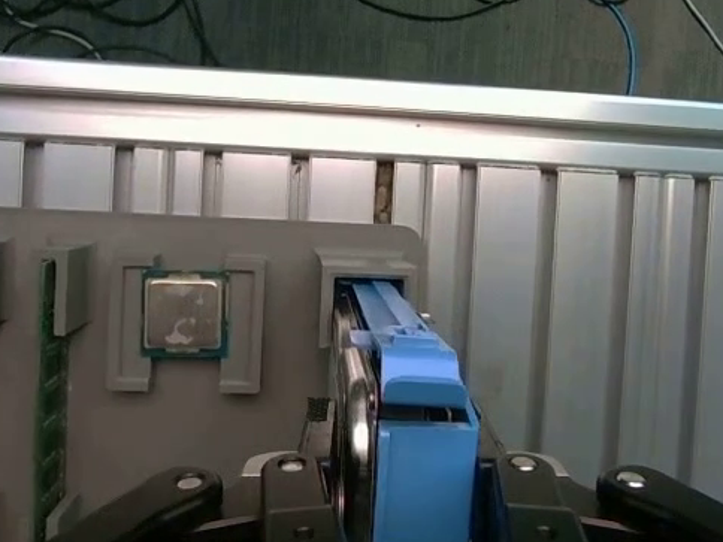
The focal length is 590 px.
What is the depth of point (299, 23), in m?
1.118
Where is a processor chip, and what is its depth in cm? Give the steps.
Pixel: (184, 302)
Endpoints: (184, 272), (184, 356)
Span in pixels = 356 − 272 = 84 px
Physical span ≈ 3.6 cm
Depth = focal length × physical span / span in pixels = 590 × 3.6 / 84 = 25.3 cm
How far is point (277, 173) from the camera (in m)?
0.275
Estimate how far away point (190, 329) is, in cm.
25.1
